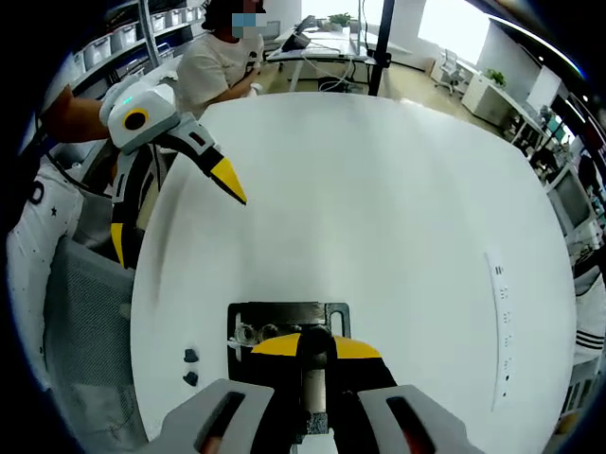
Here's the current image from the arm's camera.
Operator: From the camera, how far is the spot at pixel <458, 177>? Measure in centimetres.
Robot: Approximately 31.2 centimetres.
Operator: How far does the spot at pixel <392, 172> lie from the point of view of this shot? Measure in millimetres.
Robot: Approximately 304 millimetres.
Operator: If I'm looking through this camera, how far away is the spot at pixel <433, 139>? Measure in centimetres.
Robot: Approximately 35.9 centimetres.
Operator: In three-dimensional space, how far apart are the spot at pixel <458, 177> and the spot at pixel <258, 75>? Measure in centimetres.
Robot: Approximately 305.5 centimetres.
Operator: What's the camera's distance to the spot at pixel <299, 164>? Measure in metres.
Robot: Approximately 0.306 metres.
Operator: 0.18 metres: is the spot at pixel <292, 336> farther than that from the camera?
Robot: No.
